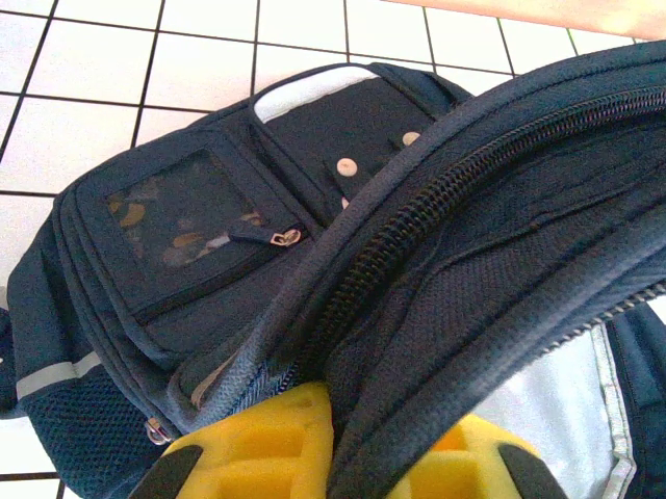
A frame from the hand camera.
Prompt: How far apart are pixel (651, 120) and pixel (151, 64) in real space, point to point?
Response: about 42.9 centimetres

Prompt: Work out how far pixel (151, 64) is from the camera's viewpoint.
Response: about 39.8 centimetres

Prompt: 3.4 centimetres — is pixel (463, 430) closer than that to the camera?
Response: no

